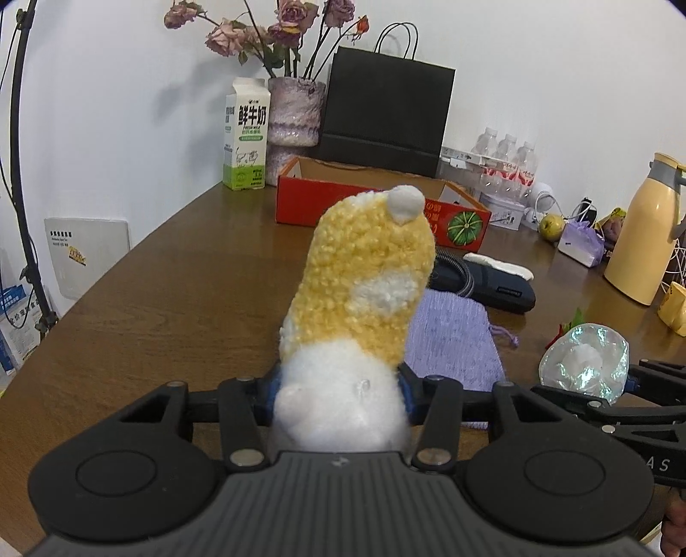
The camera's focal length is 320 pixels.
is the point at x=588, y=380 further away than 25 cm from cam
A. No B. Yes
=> A. No
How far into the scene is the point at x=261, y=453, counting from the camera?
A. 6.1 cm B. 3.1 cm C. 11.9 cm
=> A. 6.1 cm
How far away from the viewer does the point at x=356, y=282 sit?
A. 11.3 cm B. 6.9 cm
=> A. 11.3 cm
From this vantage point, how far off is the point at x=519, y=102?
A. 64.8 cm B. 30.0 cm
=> A. 64.8 cm
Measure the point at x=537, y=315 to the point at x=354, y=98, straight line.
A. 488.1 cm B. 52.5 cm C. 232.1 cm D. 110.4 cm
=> B. 52.5 cm
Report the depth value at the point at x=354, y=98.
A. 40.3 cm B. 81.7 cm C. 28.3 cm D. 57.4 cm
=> D. 57.4 cm
